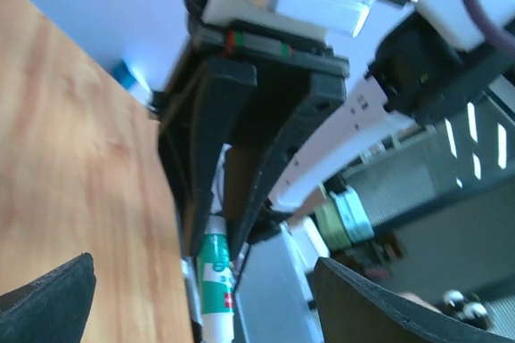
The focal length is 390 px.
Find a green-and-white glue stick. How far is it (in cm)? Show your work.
Position in the image: (215, 273)
Edges: (199, 283), (232, 280)
Span in the image = sqrt((232 - 199)^2 + (283 - 280)^2) = 33 px
Actual span ≈ 1.9 cm
Distance from the camera = focal length * actual span / span in the image = 390 * 1.9 / 33 = 22.5 cm
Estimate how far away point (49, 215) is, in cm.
36.4
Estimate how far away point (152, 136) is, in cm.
65.3
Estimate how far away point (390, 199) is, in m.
4.446
